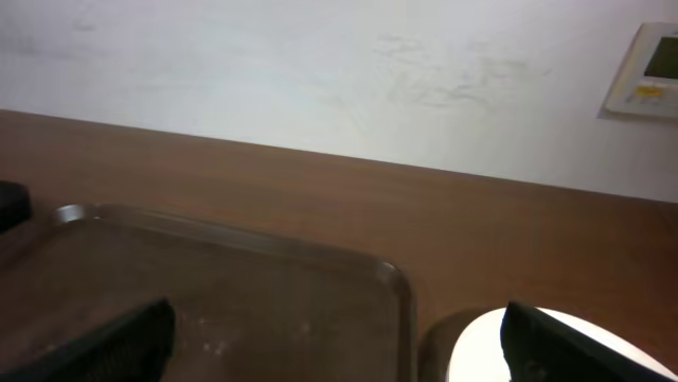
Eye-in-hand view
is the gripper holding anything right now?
no, it looks empty
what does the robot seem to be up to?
maybe reaching for tableware, but it's not clear
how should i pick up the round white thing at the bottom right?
grip it gently by the rim and keep it level as you lift.
The spot at (644, 17) — depth? Roughly is fine.
19 inches
